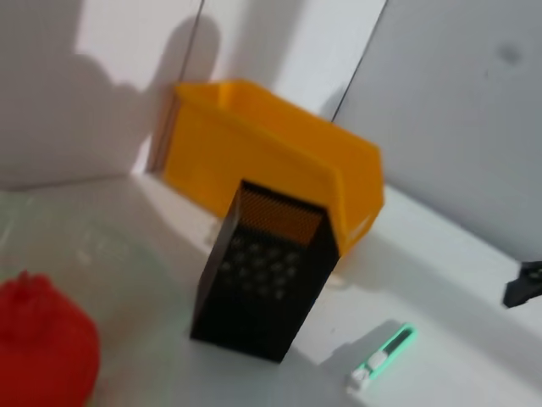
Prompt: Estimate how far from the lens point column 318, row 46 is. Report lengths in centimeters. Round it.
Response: Around 70 centimeters

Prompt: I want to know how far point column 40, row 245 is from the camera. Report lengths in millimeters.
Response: Around 350 millimeters

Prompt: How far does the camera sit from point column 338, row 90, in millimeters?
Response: Around 832 millimeters

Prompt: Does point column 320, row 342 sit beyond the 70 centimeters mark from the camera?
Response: No

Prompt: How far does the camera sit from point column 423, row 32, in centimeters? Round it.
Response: Around 77 centimeters

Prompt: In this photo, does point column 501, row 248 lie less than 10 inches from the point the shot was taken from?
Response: No

